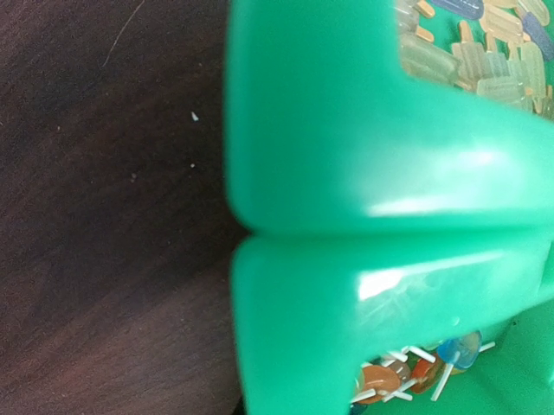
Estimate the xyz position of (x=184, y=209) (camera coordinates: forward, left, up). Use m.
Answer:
(0.126, 0.045, 0.003)

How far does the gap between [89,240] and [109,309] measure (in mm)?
38

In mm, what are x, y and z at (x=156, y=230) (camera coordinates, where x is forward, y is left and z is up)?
(126, 59, -7)

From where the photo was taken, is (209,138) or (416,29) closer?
(416,29)

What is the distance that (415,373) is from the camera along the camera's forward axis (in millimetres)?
114

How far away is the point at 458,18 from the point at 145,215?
0.159 m

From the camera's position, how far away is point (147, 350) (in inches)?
5.40

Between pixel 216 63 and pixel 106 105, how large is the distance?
55mm

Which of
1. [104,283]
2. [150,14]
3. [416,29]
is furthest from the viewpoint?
[104,283]

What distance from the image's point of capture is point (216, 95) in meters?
0.118

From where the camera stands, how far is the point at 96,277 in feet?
0.413

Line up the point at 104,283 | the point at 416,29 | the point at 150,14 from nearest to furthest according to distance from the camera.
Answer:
the point at 416,29
the point at 150,14
the point at 104,283

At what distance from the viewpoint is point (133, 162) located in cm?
11.8

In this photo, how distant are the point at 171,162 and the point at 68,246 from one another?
0.072m

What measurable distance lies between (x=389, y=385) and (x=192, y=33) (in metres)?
0.176

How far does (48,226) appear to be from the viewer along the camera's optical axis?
117 millimetres

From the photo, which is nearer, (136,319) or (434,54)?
(434,54)

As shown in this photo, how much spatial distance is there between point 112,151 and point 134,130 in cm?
1.5

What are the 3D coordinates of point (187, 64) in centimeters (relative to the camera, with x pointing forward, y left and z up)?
(11.3, 4.3, 6.8)

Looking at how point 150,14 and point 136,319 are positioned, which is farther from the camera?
point 136,319

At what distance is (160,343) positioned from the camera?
13.7 cm

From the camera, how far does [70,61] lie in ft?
0.338

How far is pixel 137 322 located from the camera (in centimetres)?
13.3
